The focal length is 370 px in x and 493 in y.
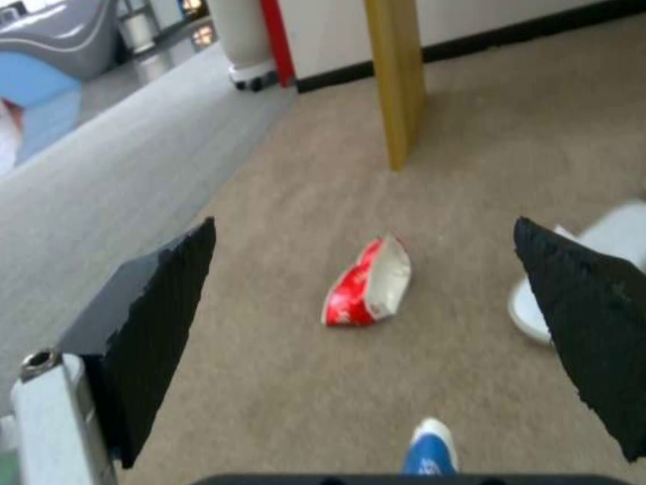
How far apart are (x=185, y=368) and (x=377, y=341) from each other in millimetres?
349

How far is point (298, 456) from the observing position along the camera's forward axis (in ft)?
1.588

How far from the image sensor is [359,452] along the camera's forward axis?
46.1 cm

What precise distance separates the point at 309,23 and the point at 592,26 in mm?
1071

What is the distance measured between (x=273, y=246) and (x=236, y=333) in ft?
0.696

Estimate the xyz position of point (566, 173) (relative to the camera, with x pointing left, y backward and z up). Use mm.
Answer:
(-488, -708, 103)

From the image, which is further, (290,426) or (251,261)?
(251,261)

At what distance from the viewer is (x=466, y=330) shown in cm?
53.2

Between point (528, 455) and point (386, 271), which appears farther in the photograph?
point (386, 271)

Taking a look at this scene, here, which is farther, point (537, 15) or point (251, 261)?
point (537, 15)

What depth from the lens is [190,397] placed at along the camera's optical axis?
619 millimetres

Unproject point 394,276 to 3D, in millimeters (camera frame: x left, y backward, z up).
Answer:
(-124, -633, -44)

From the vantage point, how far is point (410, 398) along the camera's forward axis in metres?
0.488

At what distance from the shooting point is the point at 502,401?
1.447 ft

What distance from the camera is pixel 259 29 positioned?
6.601 ft

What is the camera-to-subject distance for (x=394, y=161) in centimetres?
94.6

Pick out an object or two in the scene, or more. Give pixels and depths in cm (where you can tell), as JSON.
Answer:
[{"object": "blue-white cup", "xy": [431, 445]}, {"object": "red-white cup", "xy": [367, 292], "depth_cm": 60.7}]

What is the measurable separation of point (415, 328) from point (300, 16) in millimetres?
1349
